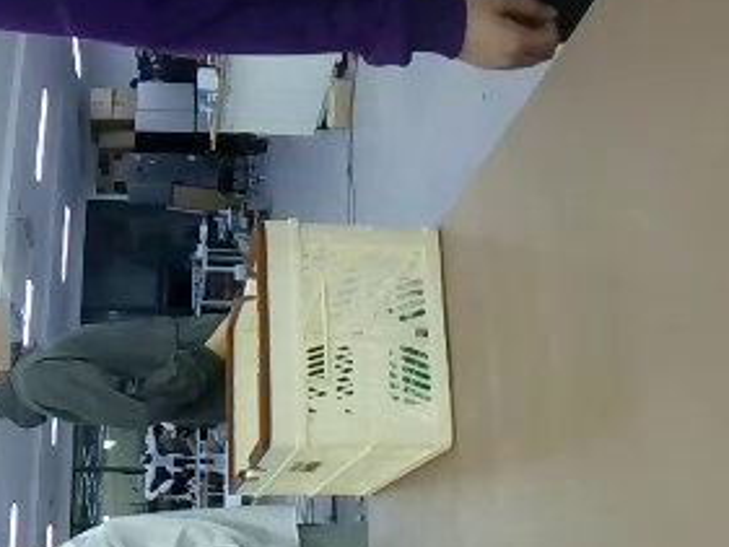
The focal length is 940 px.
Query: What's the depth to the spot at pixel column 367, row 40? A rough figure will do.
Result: 84 cm
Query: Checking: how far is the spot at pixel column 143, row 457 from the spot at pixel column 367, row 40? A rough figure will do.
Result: 453 cm
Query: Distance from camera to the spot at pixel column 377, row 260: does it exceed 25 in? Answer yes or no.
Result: yes
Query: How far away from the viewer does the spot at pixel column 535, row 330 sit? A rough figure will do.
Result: 79 cm
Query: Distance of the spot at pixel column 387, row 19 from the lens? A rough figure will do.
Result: 83 cm
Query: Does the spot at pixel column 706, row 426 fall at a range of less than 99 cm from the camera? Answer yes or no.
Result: yes
